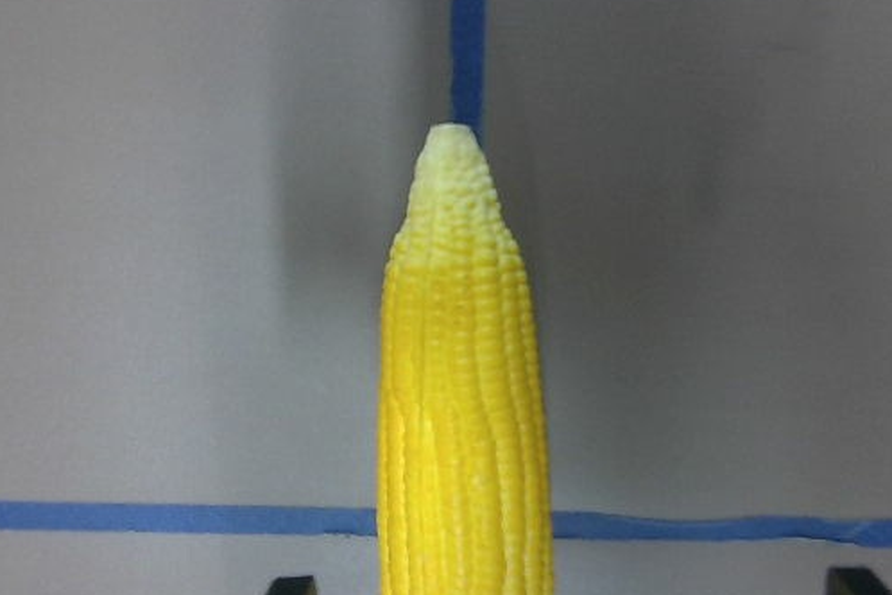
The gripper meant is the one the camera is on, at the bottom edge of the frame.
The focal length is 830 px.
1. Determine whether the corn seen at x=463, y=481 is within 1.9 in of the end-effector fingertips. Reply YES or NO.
NO
